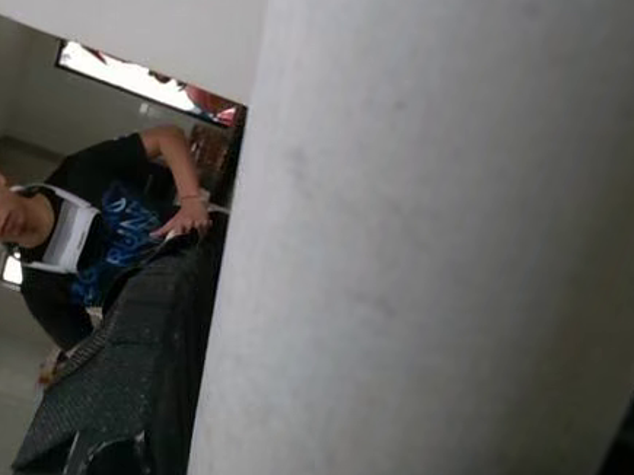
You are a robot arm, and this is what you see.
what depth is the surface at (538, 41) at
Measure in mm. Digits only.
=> 46
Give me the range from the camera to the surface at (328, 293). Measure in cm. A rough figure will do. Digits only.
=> 5
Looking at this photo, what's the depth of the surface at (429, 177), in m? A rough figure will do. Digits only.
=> 0.05
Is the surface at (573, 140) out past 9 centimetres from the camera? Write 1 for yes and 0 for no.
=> 0
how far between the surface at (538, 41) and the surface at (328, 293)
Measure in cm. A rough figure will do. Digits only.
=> 3
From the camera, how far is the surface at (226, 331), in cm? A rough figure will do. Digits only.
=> 6
